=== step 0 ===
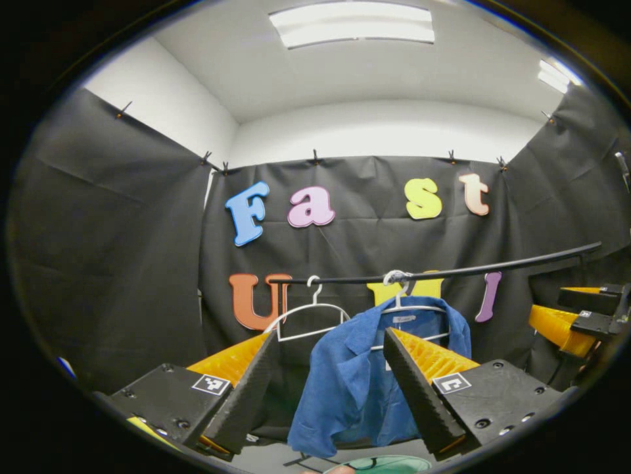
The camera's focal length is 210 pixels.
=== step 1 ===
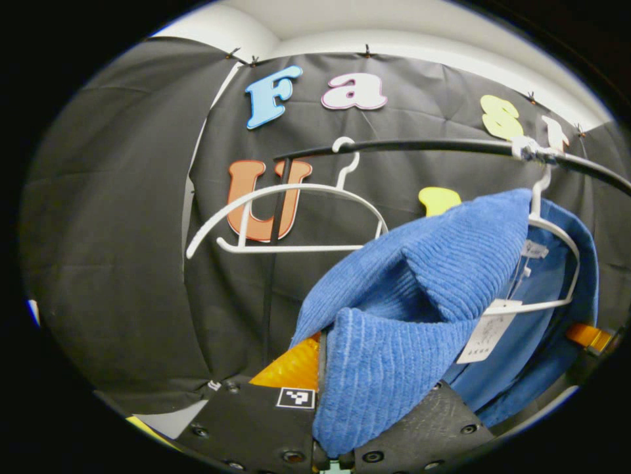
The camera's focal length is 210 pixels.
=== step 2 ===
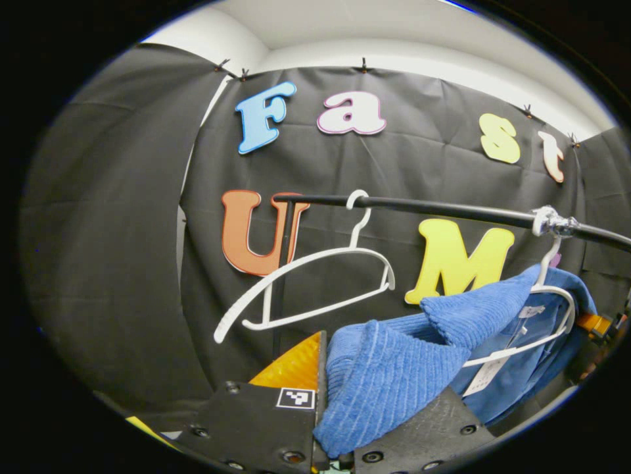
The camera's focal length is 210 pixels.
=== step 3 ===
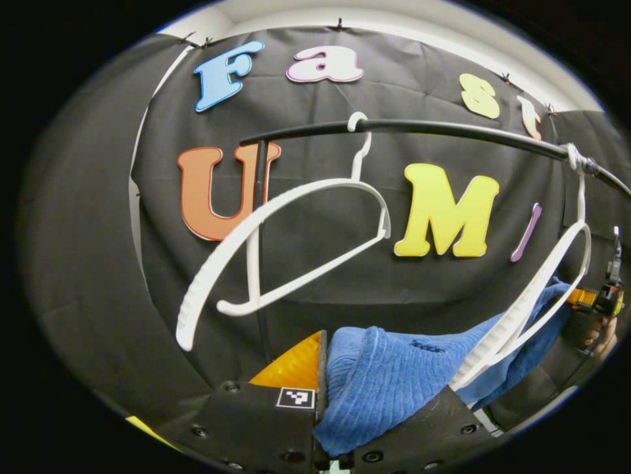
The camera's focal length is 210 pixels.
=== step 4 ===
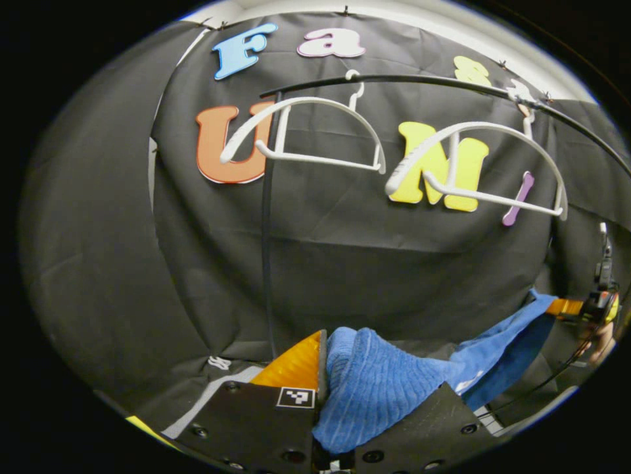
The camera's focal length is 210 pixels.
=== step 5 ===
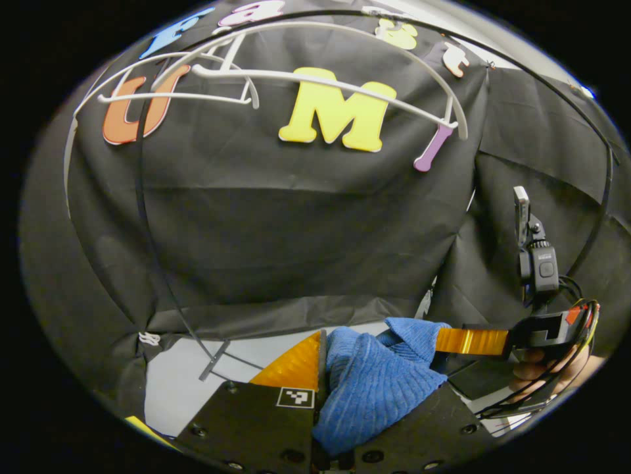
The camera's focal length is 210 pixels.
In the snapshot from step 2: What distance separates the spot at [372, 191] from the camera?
The camera is 56.5cm from the spot at [372, 191].

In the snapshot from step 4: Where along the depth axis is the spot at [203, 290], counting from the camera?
70.5cm.

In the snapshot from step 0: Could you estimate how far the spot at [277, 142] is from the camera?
227.9cm.

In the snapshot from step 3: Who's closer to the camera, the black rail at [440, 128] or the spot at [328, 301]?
The black rail at [440, 128], it seems.

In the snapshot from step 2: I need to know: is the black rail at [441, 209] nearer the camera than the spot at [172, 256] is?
Yes

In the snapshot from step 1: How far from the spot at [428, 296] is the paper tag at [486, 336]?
Best guess: 14.3cm.

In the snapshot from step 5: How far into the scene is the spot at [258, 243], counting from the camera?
Maybe 68.2cm.

